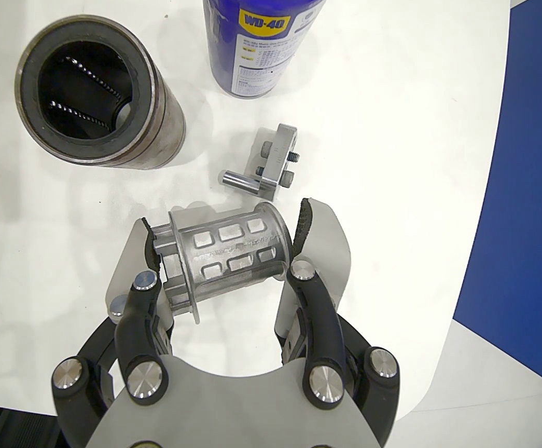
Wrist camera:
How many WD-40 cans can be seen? There is one WD-40 can.
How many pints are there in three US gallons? There are 24 pints in three US gallons.
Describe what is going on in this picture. A two-fingered gripper reaches over a white surface, with a grey metal part with rectangular pockets between its fingers. Around it are a hollow dark metal cylinder, a small metal bracket with bolts, and a blue can with a yellow label. A blue area runs along the right side of the view.
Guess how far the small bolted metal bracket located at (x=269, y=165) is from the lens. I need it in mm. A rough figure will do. Approx. 134 millimeters
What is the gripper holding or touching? A grey, slotted cylindrical metal part
